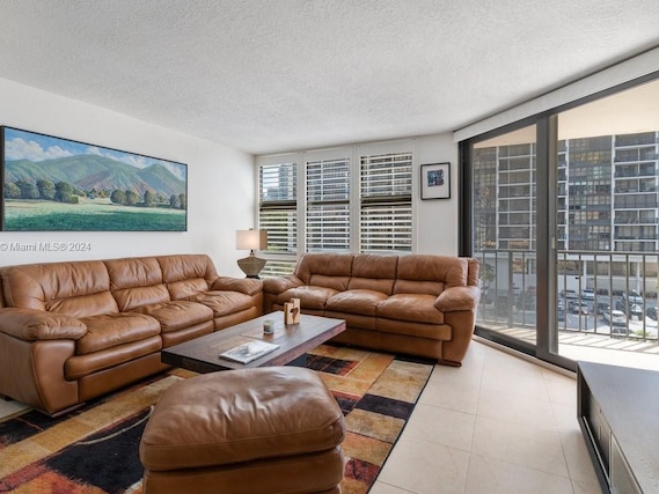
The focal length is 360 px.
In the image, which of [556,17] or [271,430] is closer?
[271,430]

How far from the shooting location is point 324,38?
2.27m

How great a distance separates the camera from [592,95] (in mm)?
2909

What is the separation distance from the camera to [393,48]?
7.88ft

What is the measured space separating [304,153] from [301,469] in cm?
462

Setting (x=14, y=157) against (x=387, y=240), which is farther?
(x=387, y=240)

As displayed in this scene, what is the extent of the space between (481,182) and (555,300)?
157 centimetres

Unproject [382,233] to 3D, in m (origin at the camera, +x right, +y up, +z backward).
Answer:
(0.71, 0.19, -4.93)

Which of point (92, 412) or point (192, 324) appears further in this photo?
point (192, 324)

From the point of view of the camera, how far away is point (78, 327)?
227 cm

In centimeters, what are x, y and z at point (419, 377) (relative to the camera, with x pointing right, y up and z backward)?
(72, -105, -296)

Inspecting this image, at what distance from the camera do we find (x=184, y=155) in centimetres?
441

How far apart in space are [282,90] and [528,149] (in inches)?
95.3

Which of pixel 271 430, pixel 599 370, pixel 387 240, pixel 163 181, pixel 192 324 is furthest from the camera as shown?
pixel 387 240

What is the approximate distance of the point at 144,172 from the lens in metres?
3.86

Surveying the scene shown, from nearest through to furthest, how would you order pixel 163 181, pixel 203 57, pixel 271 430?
pixel 271 430 < pixel 203 57 < pixel 163 181

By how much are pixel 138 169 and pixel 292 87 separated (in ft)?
6.45

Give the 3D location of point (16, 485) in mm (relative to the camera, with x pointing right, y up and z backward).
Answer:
(-1425, -1087, -1592)

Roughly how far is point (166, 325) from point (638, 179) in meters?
3.93

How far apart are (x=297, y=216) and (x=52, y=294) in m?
3.26

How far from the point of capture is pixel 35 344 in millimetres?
2113

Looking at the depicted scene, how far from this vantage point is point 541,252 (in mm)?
3307

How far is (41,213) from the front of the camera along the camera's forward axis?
296 centimetres
